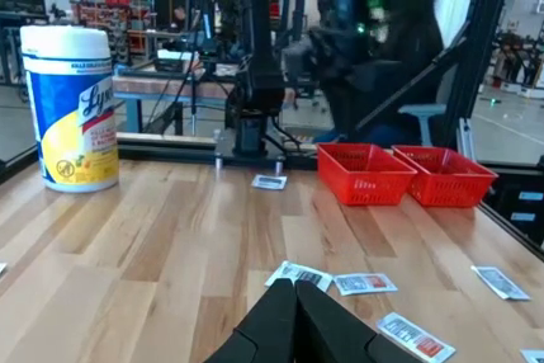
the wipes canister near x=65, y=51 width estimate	0.103 m
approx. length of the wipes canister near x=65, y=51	0.210 m
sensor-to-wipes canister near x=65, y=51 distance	0.501 m
